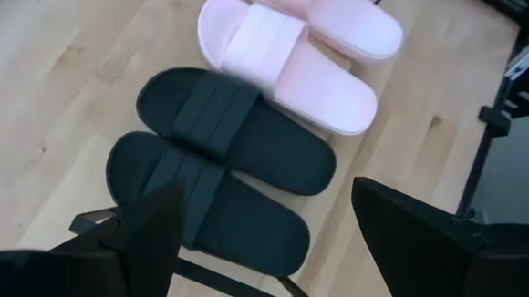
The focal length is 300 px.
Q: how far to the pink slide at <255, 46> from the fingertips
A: About 259 mm straight-line.
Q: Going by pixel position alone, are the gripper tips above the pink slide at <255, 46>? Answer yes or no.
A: No.
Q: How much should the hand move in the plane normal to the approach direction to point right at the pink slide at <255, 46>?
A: The alignment correction needed for the pink slide at <255, 46> in the gripper's own frame is 3 mm right and 36 mm up.
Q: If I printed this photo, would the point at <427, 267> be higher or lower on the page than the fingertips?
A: The point at <427, 267> is lower in the photo.
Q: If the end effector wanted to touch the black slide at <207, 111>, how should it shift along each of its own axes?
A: Move the gripper 50 mm left, 30 mm down and 217 mm forward.
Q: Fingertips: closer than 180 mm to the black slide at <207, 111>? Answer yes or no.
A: no
